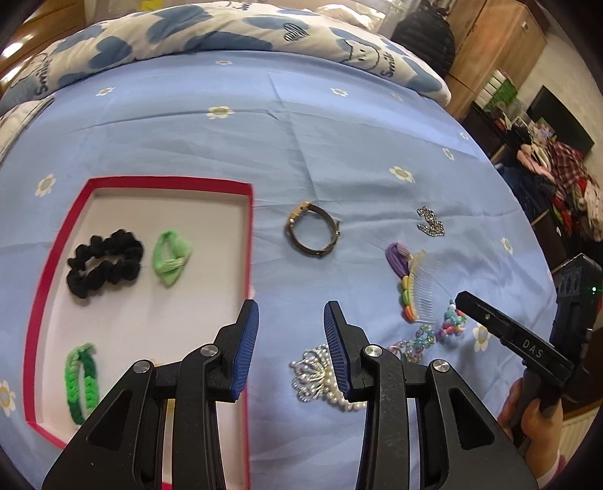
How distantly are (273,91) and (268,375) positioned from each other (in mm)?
504

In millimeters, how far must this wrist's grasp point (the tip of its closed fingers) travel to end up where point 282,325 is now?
73

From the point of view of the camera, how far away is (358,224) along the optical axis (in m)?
0.28

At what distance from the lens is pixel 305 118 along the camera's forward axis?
376mm

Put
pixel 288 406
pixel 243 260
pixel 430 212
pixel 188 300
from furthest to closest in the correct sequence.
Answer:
pixel 430 212 → pixel 243 260 → pixel 188 300 → pixel 288 406

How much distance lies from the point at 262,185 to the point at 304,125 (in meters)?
0.17

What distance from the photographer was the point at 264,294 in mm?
208

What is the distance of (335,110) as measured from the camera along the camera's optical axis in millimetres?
427

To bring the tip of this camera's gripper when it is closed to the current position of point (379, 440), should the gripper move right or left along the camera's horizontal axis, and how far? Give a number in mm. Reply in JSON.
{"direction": "right", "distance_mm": 23}

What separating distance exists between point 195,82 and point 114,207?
14.22 inches

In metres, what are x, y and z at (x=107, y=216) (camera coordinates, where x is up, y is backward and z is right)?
(0.037, -0.204, -0.209)

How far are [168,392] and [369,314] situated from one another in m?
0.20

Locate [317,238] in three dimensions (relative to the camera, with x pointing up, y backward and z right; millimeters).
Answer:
(11, -254, 29)

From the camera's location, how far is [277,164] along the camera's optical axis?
29.8 centimetres

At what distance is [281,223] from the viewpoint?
253 millimetres

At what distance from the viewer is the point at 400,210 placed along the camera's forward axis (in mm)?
318

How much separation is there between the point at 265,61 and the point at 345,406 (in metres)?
0.78

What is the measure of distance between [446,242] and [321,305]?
0.808 ft

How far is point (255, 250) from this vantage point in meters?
0.23

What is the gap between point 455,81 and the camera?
1.30 meters

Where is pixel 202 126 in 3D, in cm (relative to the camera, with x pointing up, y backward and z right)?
(19.1, -30.9, -13.7)

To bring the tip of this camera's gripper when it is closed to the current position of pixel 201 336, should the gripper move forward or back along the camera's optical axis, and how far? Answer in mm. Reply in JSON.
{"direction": "forward", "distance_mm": 43}

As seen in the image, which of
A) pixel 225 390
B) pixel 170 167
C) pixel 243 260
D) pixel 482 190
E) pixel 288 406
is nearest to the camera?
pixel 225 390

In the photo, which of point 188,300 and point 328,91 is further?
point 328,91

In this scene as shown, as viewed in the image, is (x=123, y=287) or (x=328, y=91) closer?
(x=123, y=287)

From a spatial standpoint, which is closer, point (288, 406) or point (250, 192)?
point (288, 406)

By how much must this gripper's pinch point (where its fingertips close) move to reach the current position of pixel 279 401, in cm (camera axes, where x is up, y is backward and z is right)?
(-8.9, -2.8, -0.9)
